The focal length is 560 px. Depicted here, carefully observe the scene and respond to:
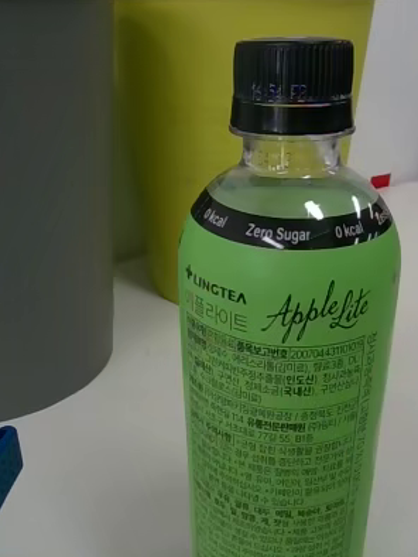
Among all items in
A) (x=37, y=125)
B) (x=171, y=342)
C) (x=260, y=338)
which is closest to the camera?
(x=260, y=338)

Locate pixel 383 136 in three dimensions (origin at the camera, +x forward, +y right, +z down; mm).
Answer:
(705, 225, -182)

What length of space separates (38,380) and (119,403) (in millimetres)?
49

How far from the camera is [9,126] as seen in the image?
26.2cm

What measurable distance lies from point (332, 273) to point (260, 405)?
0.041m

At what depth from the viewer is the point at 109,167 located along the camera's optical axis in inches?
13.22

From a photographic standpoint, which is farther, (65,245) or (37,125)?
(65,245)

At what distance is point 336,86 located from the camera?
0.429ft

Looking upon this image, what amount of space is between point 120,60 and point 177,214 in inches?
4.50

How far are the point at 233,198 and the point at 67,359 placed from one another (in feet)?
0.750

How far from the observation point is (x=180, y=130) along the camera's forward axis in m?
0.378

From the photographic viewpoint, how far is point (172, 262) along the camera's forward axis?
0.436 m

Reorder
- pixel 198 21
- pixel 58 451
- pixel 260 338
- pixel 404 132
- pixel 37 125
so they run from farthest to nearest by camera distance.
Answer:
pixel 404 132, pixel 198 21, pixel 58 451, pixel 37 125, pixel 260 338

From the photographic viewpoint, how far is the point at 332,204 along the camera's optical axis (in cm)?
13.4

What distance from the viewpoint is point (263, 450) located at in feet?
0.499

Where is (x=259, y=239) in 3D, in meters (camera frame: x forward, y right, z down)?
(0.132, 0.012, -0.009)

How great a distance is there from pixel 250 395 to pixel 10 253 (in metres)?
0.188

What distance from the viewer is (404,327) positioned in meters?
0.418

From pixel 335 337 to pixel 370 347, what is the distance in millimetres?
14

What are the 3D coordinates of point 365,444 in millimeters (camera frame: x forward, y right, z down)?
(160, 46, 48)

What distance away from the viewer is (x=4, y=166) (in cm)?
26.8

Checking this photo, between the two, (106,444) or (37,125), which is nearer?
(37,125)

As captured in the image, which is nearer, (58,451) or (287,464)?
(287,464)
